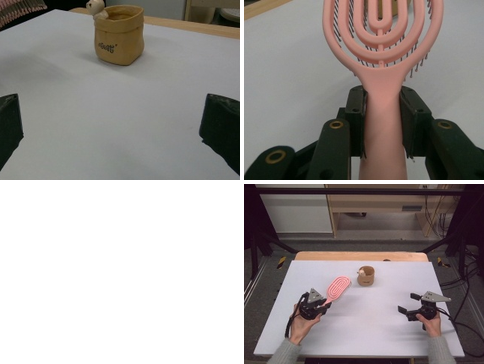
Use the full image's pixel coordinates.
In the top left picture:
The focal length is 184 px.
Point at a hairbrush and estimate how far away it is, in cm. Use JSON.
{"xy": [5, 9], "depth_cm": 26.9}
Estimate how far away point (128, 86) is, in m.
0.261
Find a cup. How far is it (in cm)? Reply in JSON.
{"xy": [119, 35], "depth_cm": 27.0}
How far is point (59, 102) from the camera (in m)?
0.259
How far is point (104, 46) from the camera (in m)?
0.296
